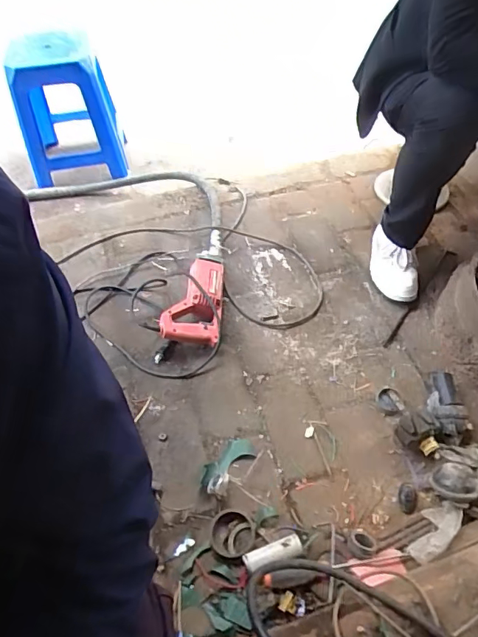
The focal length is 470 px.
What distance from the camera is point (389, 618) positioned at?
63.5 cm

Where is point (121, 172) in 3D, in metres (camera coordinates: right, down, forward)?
(-0.498, -0.619, 1.970)

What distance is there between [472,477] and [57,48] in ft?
6.36

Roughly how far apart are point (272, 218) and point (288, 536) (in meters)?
0.99

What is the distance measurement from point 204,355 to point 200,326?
0.07 m

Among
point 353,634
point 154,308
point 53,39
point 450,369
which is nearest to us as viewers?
point 353,634

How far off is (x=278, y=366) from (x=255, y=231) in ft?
1.66

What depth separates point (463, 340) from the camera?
1039mm

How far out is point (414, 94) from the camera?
0.99m

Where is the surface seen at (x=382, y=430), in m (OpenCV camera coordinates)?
(0.299, 0.234, 0.970)

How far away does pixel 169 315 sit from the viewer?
42.33 inches

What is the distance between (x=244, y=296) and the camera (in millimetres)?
1246

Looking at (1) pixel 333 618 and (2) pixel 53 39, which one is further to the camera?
(2) pixel 53 39

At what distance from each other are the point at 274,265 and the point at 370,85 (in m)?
0.51

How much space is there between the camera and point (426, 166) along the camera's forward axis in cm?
100.9

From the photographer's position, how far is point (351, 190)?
156.4 centimetres

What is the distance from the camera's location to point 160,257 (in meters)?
1.35

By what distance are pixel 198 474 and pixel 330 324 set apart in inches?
19.43

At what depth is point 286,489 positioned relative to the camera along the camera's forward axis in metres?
0.90

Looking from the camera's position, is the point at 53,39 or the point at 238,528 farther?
the point at 53,39

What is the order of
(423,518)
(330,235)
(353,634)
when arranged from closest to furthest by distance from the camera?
(353,634), (423,518), (330,235)

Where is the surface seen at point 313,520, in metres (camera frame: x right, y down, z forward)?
(0.139, 0.375, 0.862)

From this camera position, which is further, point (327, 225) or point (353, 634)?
point (327, 225)
